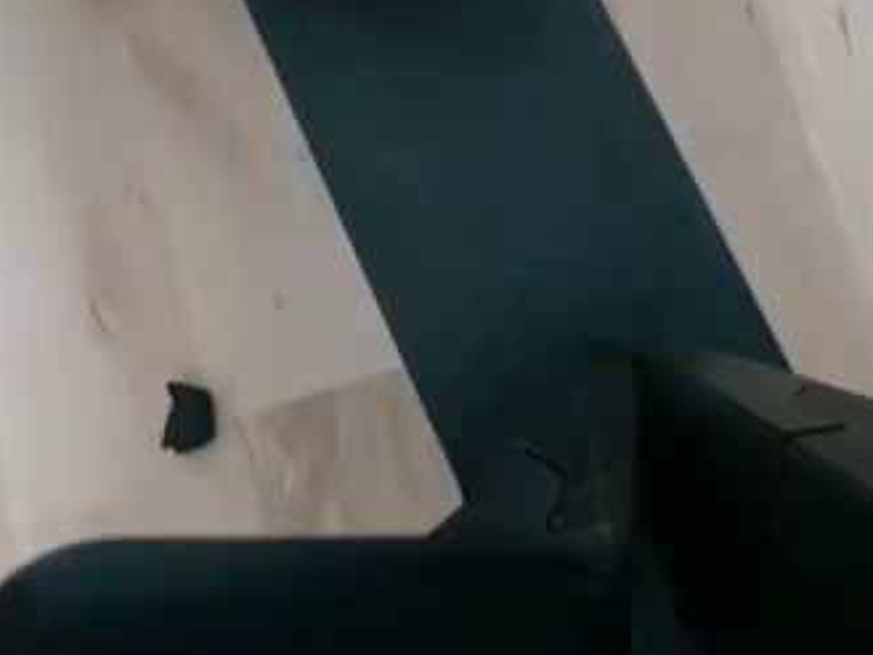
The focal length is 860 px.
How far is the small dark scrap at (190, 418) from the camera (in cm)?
16.2
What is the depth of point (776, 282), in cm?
17.3
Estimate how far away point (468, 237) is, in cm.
11.9
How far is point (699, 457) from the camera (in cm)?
7.8
